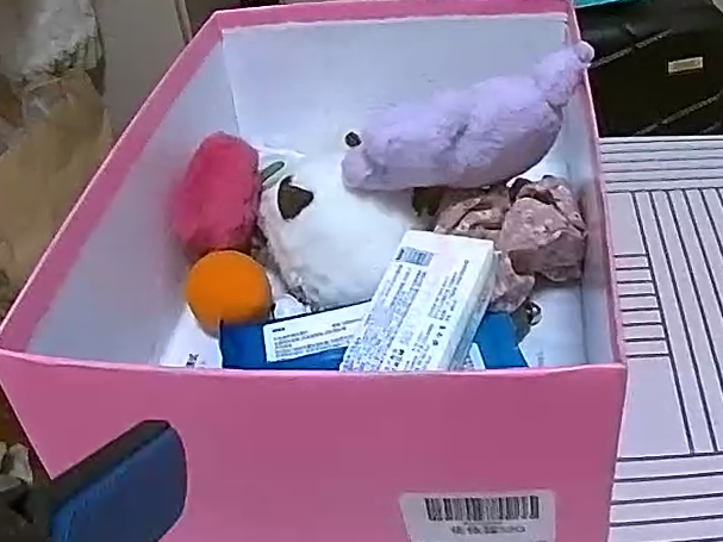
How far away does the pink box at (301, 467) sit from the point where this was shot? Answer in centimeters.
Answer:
Roughly 27.1 cm.
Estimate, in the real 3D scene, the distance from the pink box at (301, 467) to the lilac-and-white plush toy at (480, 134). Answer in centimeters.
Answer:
Roughly 17.4 cm.
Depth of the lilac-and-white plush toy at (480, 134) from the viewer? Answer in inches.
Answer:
Roughly 15.2 in.
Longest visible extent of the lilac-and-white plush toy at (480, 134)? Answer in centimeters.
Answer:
Roughly 10.4 cm.
